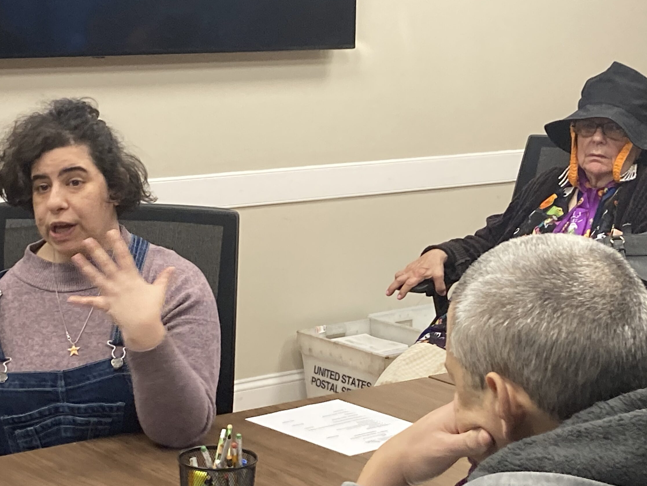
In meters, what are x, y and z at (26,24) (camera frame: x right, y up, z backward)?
(-0.86, 0.63, -3.03)

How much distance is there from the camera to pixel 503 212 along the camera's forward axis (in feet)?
11.7

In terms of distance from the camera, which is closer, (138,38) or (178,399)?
(178,399)

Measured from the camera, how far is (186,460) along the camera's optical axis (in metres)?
1.21

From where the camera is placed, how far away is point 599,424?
2.87 ft

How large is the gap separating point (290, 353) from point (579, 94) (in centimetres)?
165

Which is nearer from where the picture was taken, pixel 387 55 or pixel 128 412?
pixel 128 412

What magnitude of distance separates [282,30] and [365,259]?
93cm

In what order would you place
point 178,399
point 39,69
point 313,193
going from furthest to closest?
point 313,193 → point 39,69 → point 178,399

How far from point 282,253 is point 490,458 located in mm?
2813

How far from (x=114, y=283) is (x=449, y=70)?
274 centimetres

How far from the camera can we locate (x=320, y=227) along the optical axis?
3.78 m

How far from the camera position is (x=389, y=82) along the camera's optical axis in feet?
12.7

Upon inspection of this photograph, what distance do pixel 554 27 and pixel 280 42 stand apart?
1.31 m

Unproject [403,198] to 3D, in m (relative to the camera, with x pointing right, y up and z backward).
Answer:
(0.30, 0.17, -3.97)

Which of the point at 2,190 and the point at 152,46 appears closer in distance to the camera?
the point at 2,190

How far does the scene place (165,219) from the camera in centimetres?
204

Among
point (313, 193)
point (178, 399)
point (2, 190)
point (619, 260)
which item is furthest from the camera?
point (313, 193)

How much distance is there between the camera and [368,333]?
12.9 ft

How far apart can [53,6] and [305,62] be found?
94 cm

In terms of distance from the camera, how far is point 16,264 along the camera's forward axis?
1898mm

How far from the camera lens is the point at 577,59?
433cm

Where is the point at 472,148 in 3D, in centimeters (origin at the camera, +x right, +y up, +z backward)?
(59, 37, -412)
